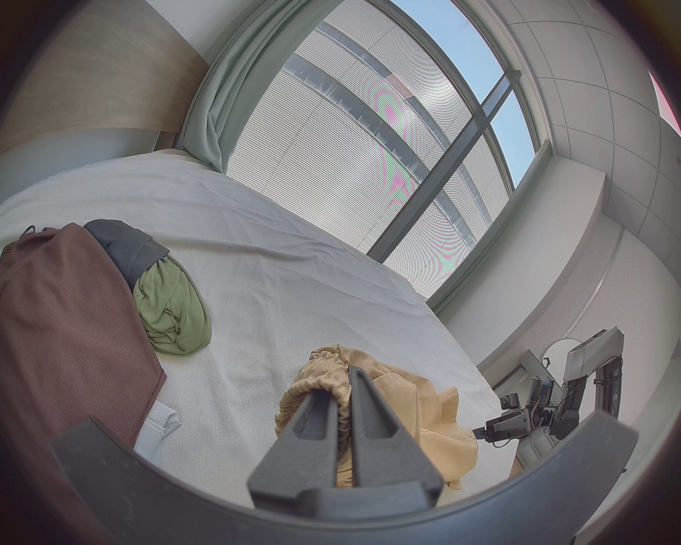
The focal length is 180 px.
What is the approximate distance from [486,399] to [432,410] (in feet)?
2.146

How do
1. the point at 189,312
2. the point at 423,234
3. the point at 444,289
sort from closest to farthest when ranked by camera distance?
1. the point at 189,312
2. the point at 423,234
3. the point at 444,289

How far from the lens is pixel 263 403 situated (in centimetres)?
19.6

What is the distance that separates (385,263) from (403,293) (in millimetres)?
472

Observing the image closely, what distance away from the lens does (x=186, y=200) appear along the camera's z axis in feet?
1.363

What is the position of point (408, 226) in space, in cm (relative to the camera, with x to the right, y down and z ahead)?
(54.1, -37.4, 139.5)

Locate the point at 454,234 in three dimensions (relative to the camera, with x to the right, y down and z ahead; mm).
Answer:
(1117, -378, 1602)

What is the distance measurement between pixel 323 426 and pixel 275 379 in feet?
0.742

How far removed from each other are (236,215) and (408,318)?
31.91 inches

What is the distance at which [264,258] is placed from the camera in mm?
464

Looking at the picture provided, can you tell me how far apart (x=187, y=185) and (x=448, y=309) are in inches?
91.07

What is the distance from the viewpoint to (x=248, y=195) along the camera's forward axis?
80.0cm

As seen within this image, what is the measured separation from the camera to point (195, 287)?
9.33 inches

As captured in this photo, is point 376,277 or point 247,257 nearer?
point 247,257

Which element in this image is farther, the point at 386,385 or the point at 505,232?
the point at 505,232

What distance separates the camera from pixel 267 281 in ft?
1.315

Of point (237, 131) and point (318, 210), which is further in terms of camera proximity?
point (318, 210)

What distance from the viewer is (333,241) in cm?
107.9

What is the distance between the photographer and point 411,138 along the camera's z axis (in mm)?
1103

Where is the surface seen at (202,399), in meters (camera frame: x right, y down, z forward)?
(-0.156, 0.143, 0.151)

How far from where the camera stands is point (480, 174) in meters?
1.331

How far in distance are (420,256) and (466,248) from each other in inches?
26.05

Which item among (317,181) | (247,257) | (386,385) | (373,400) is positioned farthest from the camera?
(317,181)
